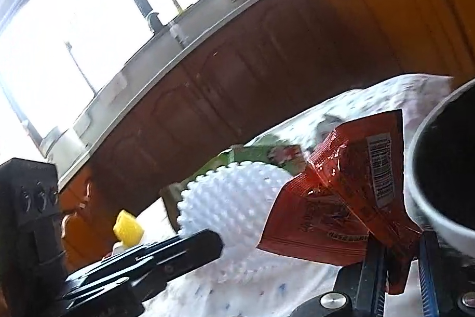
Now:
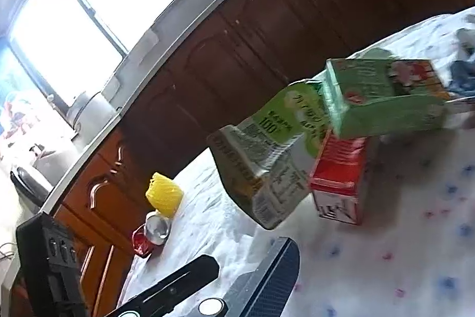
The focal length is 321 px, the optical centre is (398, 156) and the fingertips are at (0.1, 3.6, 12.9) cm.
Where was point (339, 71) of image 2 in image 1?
[237, 152]
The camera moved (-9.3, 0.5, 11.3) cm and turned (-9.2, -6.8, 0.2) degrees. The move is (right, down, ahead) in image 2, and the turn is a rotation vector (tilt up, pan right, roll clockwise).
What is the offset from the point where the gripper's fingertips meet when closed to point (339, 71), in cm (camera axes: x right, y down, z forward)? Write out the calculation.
In image 1: (237, 152)
Lens distortion: too large to triangulate
Depth ≈ 19.8 cm
Right of the camera ≈ -3.8 cm
Down from the camera ≈ -5.4 cm
From the fingertips = (right, down, depth) − fingertips = (-3.8, -5.4, 19.8) − (0.1, 3.6, 12.9) = (-3.9, -9.0, 6.9) cm
Between the fingers? no
